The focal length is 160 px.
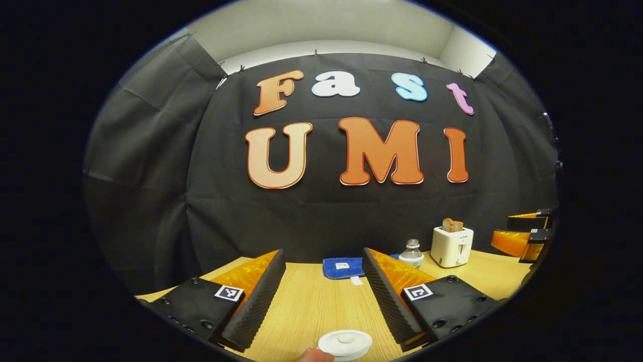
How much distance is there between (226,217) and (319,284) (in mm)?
528

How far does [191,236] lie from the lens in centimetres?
55.7

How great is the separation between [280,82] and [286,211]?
781 millimetres

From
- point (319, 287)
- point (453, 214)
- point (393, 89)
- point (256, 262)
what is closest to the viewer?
point (256, 262)

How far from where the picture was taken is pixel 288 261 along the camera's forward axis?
0.660m

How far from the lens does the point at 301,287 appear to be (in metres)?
0.436

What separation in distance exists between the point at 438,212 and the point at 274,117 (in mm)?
907

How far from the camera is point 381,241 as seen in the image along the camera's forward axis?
24.31 inches

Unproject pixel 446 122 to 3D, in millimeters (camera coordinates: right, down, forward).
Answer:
(639, -355, 581)

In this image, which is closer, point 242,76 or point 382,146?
point 382,146

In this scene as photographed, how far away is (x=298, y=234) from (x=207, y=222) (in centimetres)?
45.4

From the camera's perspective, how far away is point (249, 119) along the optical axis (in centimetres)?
70.0

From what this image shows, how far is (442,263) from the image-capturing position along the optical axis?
1.358 feet

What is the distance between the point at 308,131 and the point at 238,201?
479mm

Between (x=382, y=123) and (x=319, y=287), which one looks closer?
(x=319, y=287)

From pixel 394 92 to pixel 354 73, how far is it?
24.8cm

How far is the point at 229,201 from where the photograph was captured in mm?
660

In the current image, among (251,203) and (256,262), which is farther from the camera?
(251,203)

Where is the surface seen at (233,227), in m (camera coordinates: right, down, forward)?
(-0.419, 0.235, 0.658)

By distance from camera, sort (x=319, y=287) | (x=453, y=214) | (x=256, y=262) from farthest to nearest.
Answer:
(x=453, y=214) → (x=319, y=287) → (x=256, y=262)

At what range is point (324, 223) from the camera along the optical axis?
0.648 m

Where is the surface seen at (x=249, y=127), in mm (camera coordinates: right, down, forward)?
(-360, -318, 697)

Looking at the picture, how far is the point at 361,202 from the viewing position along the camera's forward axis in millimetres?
634
